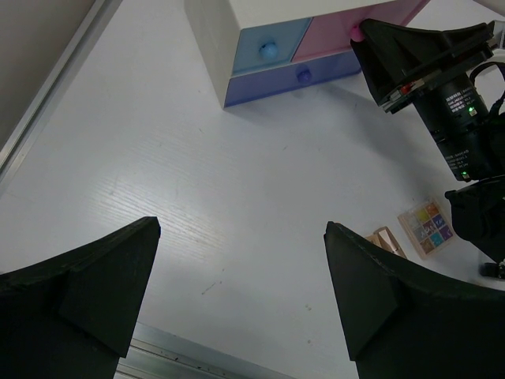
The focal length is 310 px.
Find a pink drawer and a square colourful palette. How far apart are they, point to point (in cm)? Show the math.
Pink drawer: pixel (327, 37), depth: about 33.4 cm
Square colourful palette: pixel (428, 229), depth: about 44.3 cm
Difference across the image: about 28.1 cm
Depth difference = 44.3 - 33.4 = 10.9 cm
Total distance = sqrt(difference across the image^2 + depth difference^2) = sqrt(28.1^2 + 10.9^2) = 30.1 cm
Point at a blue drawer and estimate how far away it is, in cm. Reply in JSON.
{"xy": [262, 84], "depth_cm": 39.1}
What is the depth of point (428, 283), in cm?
7.3
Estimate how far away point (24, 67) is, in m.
0.381
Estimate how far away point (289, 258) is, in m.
0.398
